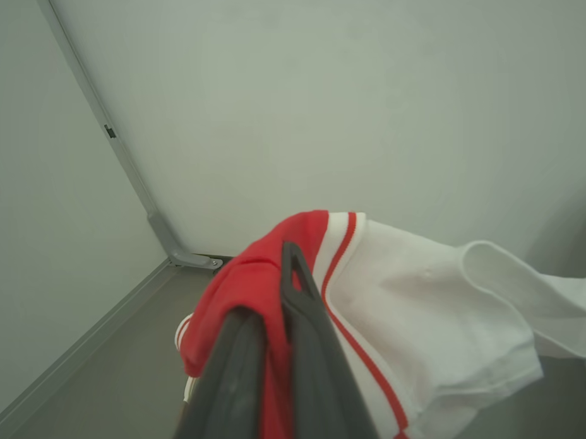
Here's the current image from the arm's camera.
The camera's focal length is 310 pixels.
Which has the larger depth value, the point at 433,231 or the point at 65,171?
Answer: The point at 65,171.
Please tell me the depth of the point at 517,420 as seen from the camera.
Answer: 0.424 m.
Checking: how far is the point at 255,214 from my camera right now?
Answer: 0.789 m.
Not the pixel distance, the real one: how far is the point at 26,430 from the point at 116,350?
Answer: 0.239 m.
